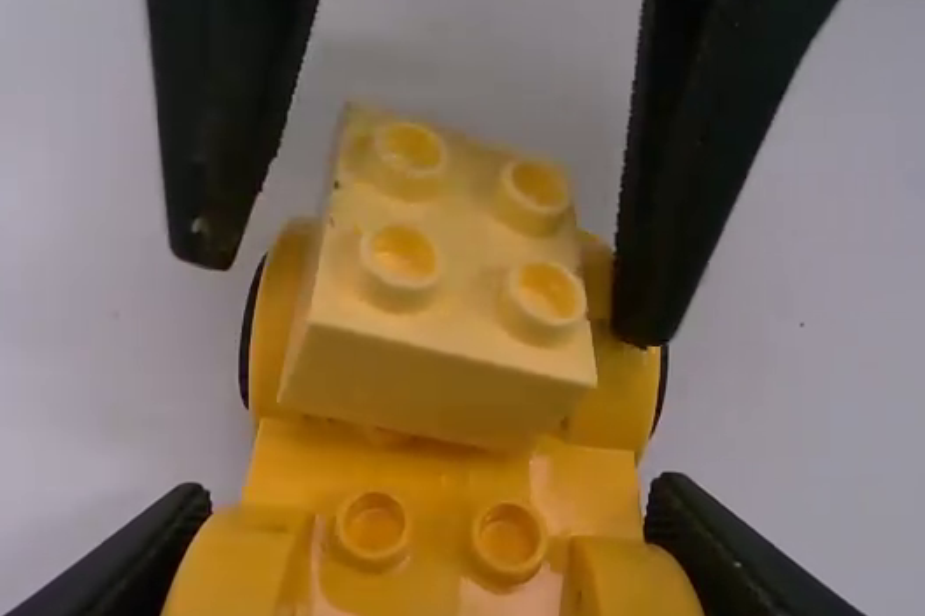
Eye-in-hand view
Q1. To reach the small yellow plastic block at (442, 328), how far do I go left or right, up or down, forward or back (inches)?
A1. Right: 0.1in / up: 1.4in / back: 0.3in

